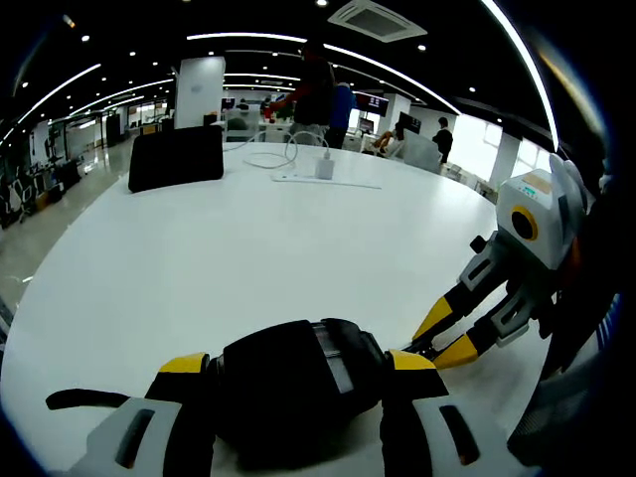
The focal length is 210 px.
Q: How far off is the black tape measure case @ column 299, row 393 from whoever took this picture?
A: 0.05 meters
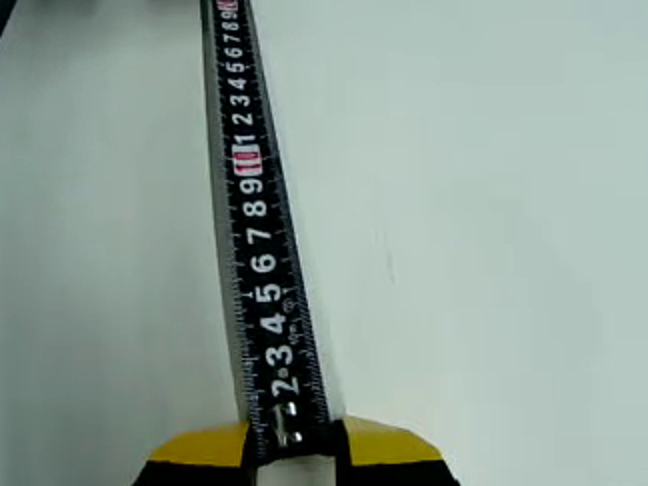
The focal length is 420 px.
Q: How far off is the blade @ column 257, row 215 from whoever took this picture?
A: 0.14 meters
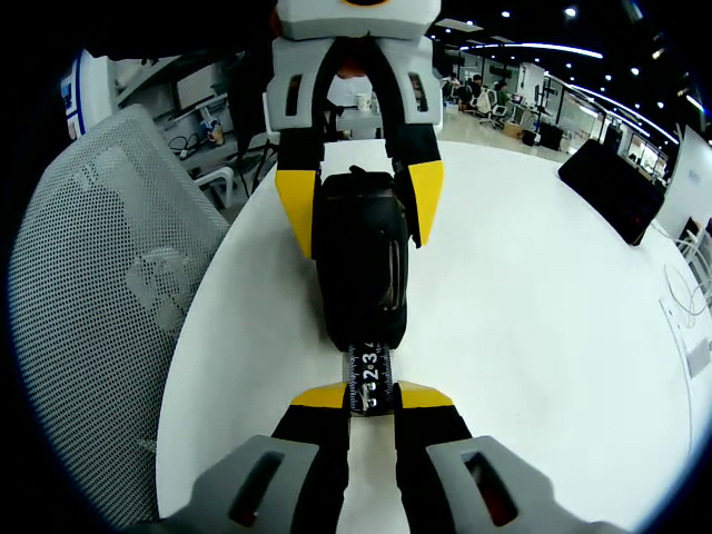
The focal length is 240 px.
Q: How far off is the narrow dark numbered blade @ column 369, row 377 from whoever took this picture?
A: 0.12 meters
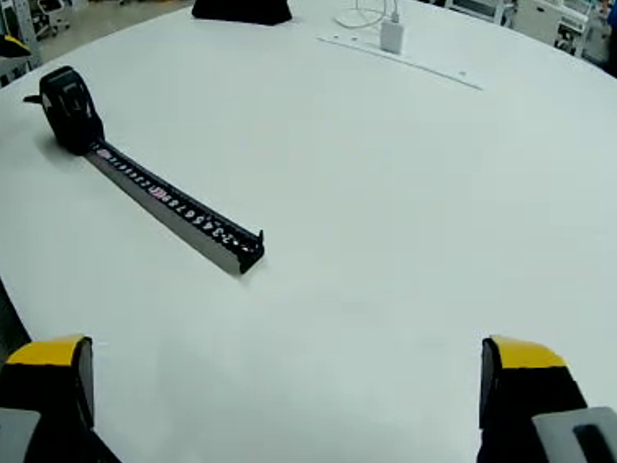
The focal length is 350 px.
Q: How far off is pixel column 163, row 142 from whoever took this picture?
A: 0.33 meters
